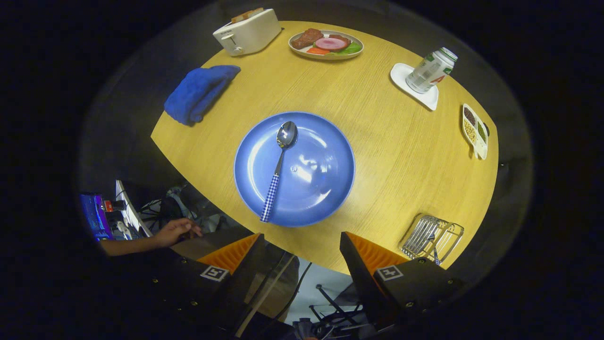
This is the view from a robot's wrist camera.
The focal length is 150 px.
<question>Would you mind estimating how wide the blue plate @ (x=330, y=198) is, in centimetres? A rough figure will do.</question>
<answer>19 cm</answer>
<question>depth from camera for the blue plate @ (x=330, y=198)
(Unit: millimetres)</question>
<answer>233 mm</answer>
